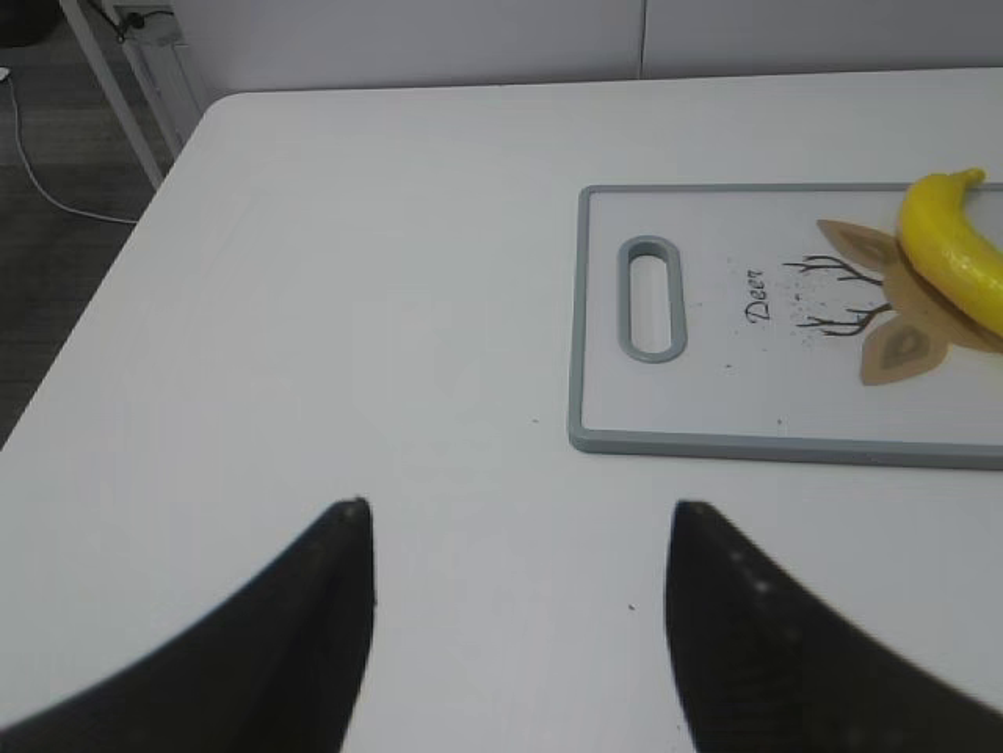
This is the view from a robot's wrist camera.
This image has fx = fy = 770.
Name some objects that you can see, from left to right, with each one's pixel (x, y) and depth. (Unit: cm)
1. white cutting board: [704, 316]; 46.7 cm
2. yellow banana: [934, 232]; 45.8 cm

